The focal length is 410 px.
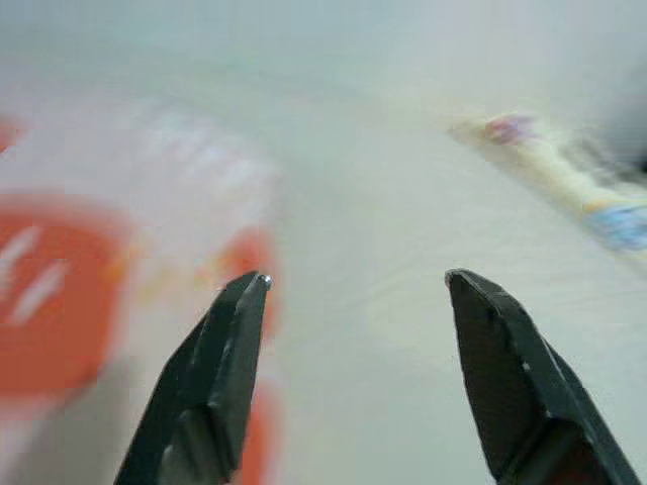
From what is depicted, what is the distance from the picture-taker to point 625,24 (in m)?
0.87

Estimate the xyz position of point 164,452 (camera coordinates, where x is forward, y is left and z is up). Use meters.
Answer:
(0.060, 0.024, -0.031)

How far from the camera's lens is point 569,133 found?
92.1 centimetres

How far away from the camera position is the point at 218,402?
69 mm

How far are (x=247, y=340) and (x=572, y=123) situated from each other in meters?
1.05

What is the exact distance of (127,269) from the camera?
201 mm

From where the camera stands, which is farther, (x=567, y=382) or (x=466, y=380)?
(x=466, y=380)

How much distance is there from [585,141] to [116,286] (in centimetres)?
102.9

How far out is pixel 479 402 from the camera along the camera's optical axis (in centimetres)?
8.9

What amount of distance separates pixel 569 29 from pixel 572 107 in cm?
16.2

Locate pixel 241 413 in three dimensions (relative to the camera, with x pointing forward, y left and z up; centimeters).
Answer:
(8.2, 1.7, -3.4)

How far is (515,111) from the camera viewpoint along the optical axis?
91.9cm

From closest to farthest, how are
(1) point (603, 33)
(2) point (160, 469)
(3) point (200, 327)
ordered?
(2) point (160, 469), (3) point (200, 327), (1) point (603, 33)

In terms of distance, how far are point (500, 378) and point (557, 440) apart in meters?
0.02

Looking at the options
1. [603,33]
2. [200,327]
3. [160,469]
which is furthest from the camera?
[603,33]

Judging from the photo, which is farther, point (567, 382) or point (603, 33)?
point (603, 33)

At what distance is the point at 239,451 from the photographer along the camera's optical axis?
0.08m

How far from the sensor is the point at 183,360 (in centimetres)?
7.6

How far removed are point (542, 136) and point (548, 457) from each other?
97.8cm

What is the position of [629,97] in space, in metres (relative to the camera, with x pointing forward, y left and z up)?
(0.920, -0.685, 0.325)

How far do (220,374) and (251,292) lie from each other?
0.02 meters

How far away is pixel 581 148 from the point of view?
0.91m

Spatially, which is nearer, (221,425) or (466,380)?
(221,425)
